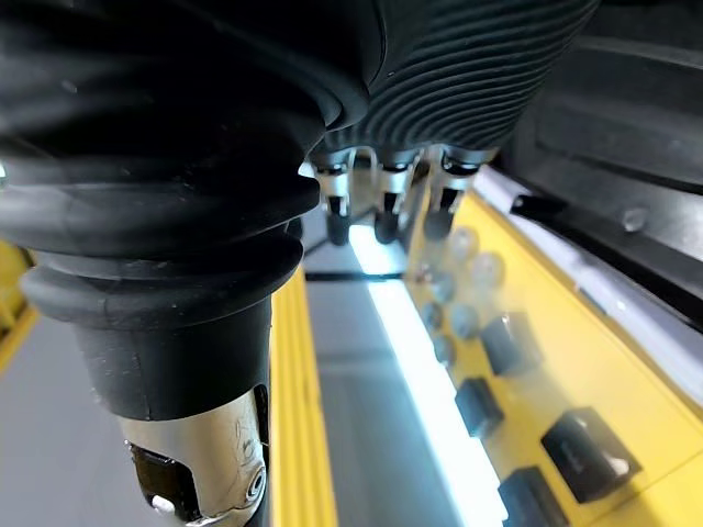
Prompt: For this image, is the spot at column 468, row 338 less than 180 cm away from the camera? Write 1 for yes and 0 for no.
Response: 1

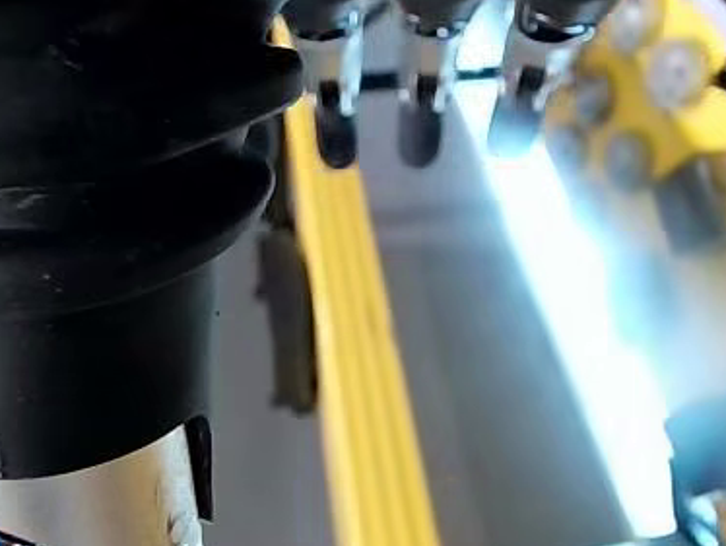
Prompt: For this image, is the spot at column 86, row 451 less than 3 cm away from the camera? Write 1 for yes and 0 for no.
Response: 0

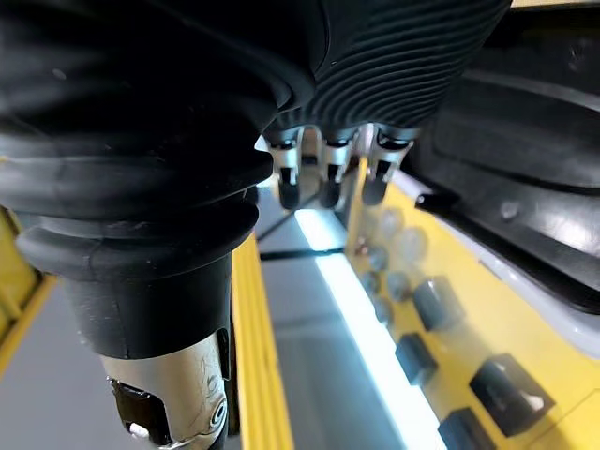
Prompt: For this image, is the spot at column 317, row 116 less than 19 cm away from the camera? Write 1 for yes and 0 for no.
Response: 1

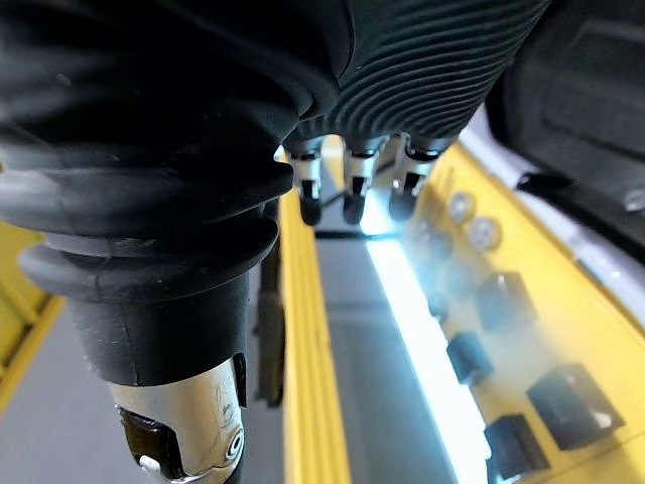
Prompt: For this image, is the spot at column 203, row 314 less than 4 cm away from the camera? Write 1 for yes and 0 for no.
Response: 0

